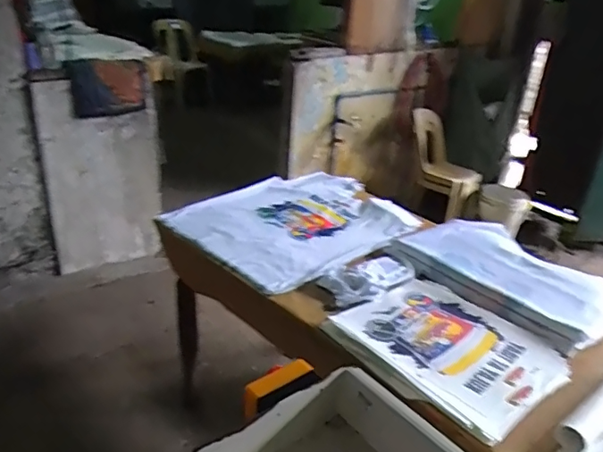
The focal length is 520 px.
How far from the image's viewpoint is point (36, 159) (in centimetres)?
221.1

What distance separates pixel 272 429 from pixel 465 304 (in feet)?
2.27

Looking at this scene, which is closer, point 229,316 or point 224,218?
point 224,218

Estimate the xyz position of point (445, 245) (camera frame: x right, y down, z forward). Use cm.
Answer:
(42.0, 5.6, 152.1)

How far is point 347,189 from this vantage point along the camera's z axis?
73.90 inches

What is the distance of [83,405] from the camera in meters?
1.62

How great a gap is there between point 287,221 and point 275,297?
387mm

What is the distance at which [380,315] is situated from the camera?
1187 mm

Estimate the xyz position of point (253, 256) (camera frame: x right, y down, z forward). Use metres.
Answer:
(-0.132, 0.085, 1.421)

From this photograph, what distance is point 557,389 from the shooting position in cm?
103.7

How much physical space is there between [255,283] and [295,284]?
0.10 m

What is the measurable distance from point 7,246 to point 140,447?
1.25 metres

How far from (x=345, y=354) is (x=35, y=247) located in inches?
71.74

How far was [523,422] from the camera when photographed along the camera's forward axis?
94.1 cm

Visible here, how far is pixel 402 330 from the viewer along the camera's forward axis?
3.778 feet

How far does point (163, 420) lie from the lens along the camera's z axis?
1659mm

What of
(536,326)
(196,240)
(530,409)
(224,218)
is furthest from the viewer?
(224,218)

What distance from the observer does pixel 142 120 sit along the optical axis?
2.40 meters

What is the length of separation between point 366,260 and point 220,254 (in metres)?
0.40

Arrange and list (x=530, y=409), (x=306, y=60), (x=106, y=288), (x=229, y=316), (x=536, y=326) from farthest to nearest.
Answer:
(x=306, y=60), (x=106, y=288), (x=229, y=316), (x=536, y=326), (x=530, y=409)

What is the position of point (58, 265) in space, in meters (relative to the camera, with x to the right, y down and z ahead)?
(-1.132, 0.186, 2.404)

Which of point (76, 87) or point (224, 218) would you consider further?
point (76, 87)

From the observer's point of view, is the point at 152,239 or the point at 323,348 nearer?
the point at 323,348
